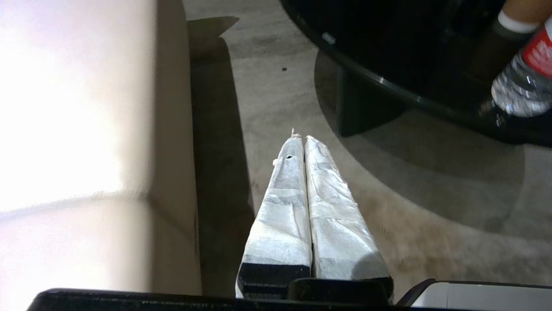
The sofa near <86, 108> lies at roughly three hundred eighty-seven millimetres from the camera.
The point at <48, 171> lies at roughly three hundred forty millimetres from the camera.
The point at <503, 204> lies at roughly seven hundred fifty-six millimetres from the camera.
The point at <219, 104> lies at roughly nine hundred seventy-four millimetres from the camera.
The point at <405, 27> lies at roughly four hundred sixty-three millimetres from the camera.
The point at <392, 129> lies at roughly eight hundred ninety-five millimetres from the camera.
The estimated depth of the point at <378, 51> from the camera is four hundred thirty millimetres.
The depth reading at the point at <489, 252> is six hundred ninety-three millimetres.
